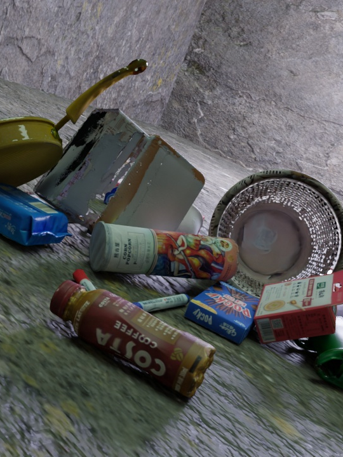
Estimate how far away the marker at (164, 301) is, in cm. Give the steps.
Opposite edges: (137, 306), (189, 297)
Real size across the line of sight: about 7.0 cm
Apparent size = sqrt((189 - 137)^2 + (306 - 297)^2) = 53 px
Focal length: about 580 px
Depth = focal length * real size / apparent size = 580 * 7.0 / 53 = 76.6 cm
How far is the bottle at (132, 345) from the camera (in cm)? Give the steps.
Opposite edges: (54, 292), (204, 375)
Real size across the line of sight: about 17.7 cm
Apparent size = sqrt((204 - 54)^2 + (375 - 292)^2) = 171 px
Depth = focal length * real size / apparent size = 580 * 17.7 / 171 = 60.0 cm
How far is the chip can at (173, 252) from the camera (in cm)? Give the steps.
Opposite edges: (89, 246), (237, 258)
Real size across the line of sight: about 21.9 cm
Apparent size = sqrt((237 - 89)^2 + (258 - 246)^2) = 148 px
Depth = focal length * real size / apparent size = 580 * 21.9 / 148 = 85.8 cm
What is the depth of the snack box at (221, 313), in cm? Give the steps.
Opposite edges: (190, 300), (250, 330)
Real size across the line of sight: about 9.6 cm
Apparent size = sqrt((250 - 190)^2 + (330 - 300)^2) = 67 px
Depth = focal length * real size / apparent size = 580 * 9.6 / 67 = 83.1 cm
